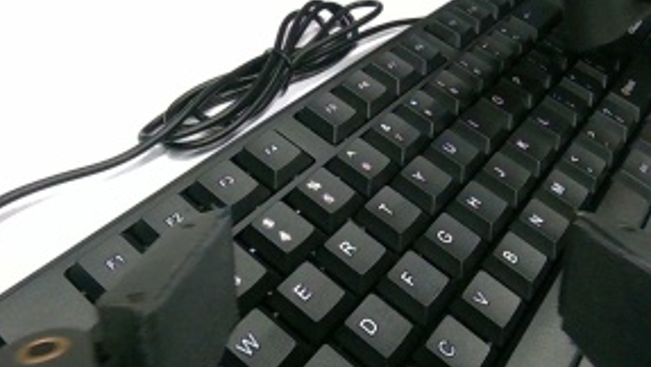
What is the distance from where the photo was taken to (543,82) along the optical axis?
0.20 metres

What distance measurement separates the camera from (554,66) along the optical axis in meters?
0.21

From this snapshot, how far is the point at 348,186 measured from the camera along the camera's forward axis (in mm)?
151

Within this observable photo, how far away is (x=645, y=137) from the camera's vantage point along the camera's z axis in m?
0.19

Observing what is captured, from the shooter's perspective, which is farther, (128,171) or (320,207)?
(128,171)

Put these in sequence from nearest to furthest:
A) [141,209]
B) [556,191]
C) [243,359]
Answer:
1. [243,359]
2. [141,209]
3. [556,191]

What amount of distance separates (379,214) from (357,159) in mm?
22

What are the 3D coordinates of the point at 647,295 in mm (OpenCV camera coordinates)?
(48, 17, 69)

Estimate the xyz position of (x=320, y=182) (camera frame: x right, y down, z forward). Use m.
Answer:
(-0.001, 0.000, 0.152)

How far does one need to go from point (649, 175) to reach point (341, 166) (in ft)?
0.39

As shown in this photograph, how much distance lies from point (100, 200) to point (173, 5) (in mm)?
119

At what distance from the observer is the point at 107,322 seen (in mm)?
63

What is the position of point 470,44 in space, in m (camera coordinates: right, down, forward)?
(0.065, -0.062, 0.219)

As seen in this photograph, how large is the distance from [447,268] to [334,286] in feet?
0.12

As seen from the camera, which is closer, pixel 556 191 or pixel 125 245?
pixel 125 245

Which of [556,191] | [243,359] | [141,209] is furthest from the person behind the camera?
[556,191]

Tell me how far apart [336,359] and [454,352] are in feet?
0.10

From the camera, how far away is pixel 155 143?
6.67 inches

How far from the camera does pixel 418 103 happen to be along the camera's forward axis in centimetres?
18.2

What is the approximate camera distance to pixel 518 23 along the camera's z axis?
23.0cm

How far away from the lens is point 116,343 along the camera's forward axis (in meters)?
0.06

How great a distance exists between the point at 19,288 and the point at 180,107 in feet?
0.29
